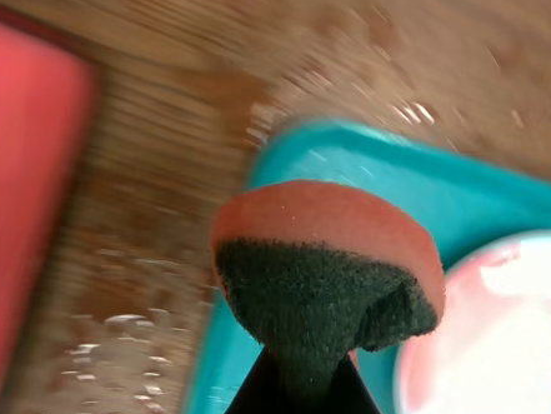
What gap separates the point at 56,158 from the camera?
0.234m

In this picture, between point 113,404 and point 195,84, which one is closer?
point 195,84

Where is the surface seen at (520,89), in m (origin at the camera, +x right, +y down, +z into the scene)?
(0.156, -0.075, 0.248)

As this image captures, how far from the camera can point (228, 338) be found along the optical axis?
0.262 m

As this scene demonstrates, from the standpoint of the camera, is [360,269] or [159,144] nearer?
[360,269]

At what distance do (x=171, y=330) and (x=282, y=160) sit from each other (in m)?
0.129

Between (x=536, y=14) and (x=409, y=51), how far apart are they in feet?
0.279

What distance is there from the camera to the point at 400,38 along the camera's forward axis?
0.785ft

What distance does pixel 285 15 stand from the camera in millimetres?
234

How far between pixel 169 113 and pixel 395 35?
14.1 cm

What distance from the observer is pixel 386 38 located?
239mm

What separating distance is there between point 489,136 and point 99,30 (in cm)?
24.1

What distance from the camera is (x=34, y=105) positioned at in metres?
0.228

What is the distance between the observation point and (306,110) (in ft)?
0.798

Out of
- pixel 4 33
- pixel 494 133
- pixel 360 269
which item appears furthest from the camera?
pixel 494 133

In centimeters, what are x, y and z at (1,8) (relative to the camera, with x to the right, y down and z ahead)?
(-14.5, -10.6, 22.6)

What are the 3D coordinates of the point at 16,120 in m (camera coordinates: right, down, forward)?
(-0.140, -0.047, 0.229)

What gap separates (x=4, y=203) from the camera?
0.236 meters

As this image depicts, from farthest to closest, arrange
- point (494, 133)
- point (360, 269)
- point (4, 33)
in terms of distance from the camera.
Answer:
point (494, 133) > point (4, 33) > point (360, 269)

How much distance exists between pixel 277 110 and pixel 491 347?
217 mm

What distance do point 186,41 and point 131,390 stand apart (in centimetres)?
21.9

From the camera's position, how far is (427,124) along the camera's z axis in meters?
0.248
